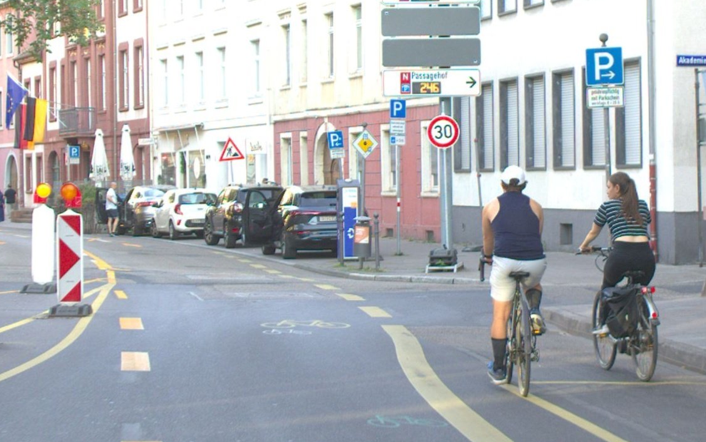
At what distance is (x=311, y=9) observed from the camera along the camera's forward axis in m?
67.0

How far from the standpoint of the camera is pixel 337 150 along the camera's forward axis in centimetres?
6379

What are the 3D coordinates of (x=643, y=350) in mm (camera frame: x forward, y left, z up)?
(17930, -2421, -1078)

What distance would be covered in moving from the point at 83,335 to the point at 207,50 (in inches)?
2301

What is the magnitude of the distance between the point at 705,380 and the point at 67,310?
31.3ft

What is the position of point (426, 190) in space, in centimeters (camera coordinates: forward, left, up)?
(5547, -191, 78)

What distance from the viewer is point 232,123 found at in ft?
248

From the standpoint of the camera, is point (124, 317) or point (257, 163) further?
point (257, 163)

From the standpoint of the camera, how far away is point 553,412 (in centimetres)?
1450

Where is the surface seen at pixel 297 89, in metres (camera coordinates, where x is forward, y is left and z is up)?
(68.52, 1.76, 4.16)

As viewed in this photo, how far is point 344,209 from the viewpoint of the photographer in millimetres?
46805

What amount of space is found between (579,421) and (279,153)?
57059mm

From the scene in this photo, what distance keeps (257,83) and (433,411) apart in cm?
5862

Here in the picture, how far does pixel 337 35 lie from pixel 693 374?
4596 centimetres

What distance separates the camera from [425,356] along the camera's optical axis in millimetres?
19109

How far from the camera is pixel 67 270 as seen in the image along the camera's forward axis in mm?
30139

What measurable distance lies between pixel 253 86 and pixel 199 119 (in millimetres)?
6210

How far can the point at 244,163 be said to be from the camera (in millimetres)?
75676

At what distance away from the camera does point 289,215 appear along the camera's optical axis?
49.8m

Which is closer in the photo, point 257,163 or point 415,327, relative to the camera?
point 415,327
